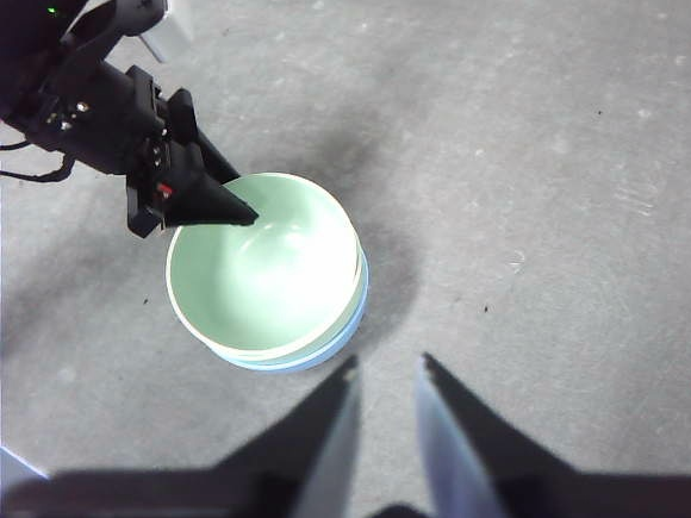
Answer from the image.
The lateral correction needed for the green bowl at pixel column 257, row 289 is to the left.
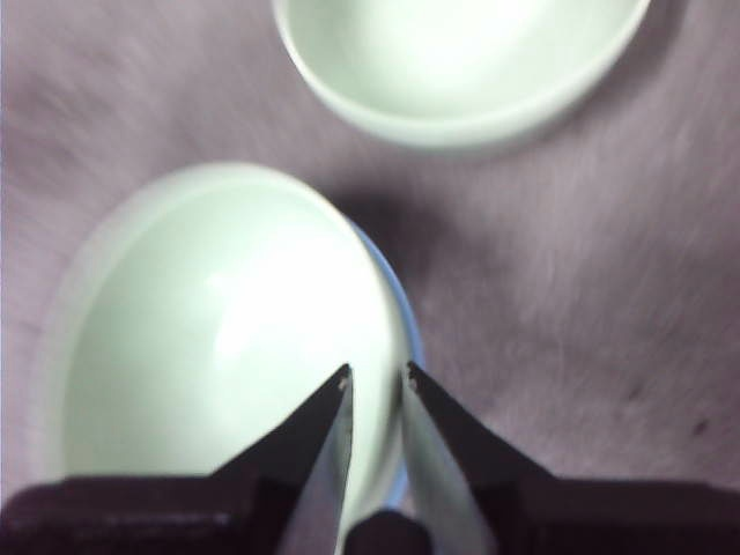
The lateral correction needed for the bowl at pixel column 428, row 74 is to the right.
